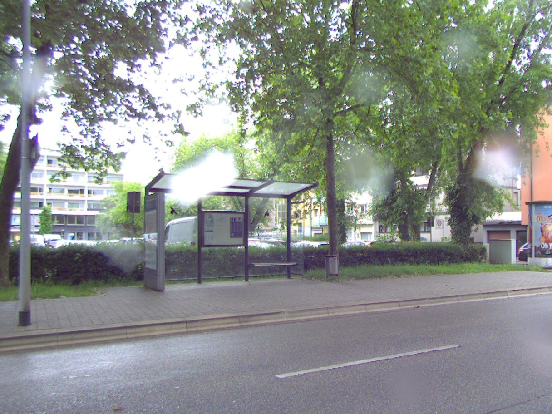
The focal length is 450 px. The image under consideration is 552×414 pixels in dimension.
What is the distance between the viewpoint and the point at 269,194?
14.1 metres

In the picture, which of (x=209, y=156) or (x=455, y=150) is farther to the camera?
(x=209, y=156)

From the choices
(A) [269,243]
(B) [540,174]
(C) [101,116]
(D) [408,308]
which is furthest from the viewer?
(B) [540,174]

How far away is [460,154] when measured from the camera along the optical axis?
21.6 metres

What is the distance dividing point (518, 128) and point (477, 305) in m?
10.2

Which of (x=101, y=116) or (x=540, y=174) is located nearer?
(x=101, y=116)

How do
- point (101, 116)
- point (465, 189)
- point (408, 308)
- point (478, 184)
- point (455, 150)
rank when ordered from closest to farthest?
1. point (408, 308)
2. point (101, 116)
3. point (455, 150)
4. point (465, 189)
5. point (478, 184)

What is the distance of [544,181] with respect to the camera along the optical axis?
3407 centimetres

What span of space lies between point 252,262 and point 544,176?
30.0 m

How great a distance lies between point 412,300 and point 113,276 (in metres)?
8.54

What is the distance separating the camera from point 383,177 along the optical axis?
27.9m

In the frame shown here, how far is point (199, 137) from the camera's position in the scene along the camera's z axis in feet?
137

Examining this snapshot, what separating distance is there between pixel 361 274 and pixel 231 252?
4.59 meters

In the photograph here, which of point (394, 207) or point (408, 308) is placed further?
point (394, 207)

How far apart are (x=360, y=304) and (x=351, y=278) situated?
3525 millimetres

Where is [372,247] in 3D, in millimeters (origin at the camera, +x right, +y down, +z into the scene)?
(4076, 1616, 18572)

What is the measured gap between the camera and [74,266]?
1283 cm

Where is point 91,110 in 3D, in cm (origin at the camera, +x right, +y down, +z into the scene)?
(-577, -289, 1426)

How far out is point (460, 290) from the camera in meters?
11.1

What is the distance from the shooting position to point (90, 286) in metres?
11.0

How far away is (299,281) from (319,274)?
67.9 inches

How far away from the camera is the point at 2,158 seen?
37.5 ft

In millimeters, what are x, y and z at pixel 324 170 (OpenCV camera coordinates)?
(1712, -1246, 15747)
